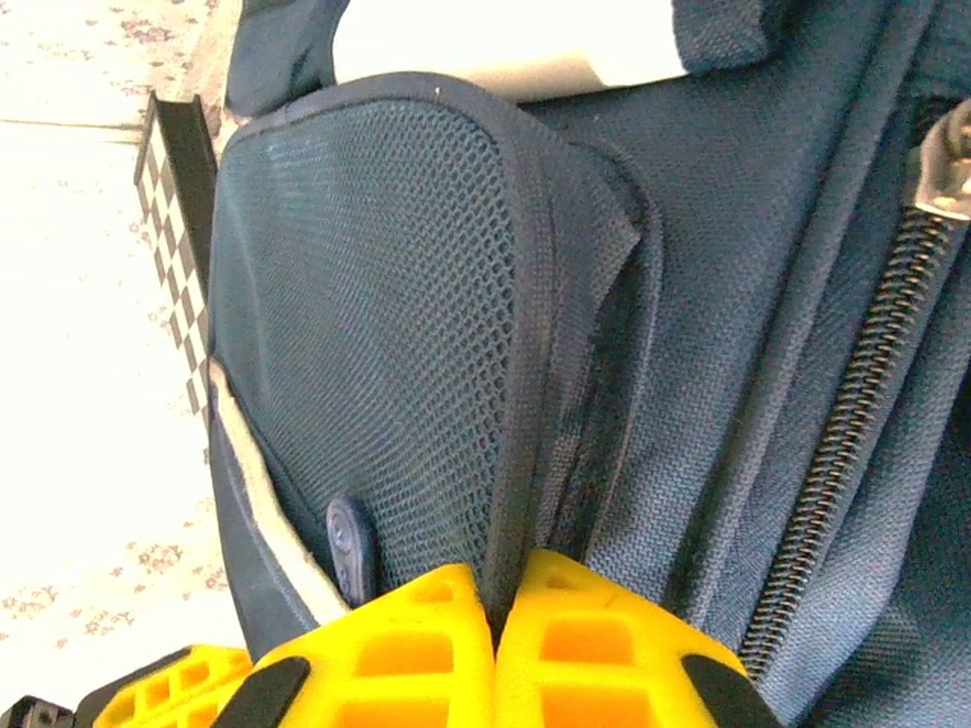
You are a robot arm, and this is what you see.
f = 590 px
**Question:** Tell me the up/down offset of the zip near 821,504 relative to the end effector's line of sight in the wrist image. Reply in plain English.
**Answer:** Should be 0.3 inches up.

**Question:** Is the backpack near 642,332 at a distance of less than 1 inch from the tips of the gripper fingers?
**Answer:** no

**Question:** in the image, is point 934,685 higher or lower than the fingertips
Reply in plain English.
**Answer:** Point 934,685 is lower in the image.

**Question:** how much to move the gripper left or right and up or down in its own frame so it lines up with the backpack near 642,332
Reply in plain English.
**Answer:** You'd move 1.0 inches right and 1.4 inches up.

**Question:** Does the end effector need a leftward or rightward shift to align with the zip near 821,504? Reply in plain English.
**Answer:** Going by the photo, right.

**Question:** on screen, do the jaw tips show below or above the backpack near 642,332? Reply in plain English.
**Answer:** In the shot, the jaw tips are below the backpack near 642,332.

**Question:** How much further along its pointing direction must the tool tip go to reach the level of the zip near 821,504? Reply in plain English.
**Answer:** 0.5 inches ahead.

